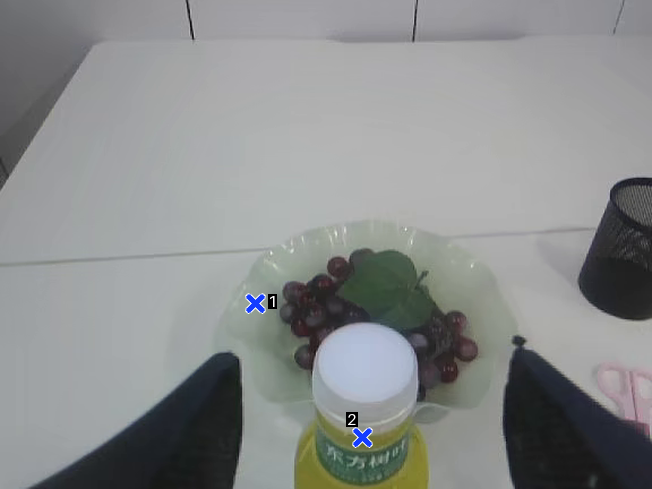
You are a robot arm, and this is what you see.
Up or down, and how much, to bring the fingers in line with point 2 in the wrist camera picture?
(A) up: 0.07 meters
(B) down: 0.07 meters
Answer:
B
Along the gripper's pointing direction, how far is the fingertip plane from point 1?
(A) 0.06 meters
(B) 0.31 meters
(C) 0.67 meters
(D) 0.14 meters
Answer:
B
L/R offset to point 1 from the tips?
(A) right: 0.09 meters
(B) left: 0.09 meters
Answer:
B
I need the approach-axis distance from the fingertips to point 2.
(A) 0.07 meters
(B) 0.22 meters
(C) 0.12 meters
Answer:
A
